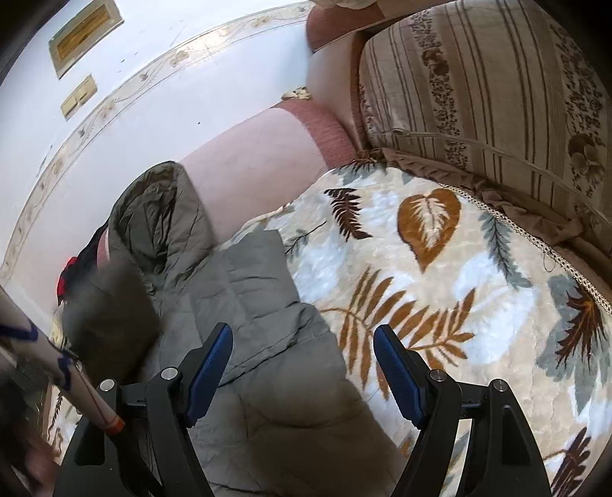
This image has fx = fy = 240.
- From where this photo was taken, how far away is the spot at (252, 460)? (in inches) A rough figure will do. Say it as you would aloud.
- six inches
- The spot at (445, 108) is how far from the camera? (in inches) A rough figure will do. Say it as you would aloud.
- eleven inches
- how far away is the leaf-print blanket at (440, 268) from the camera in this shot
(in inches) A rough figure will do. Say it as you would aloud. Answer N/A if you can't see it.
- ten inches
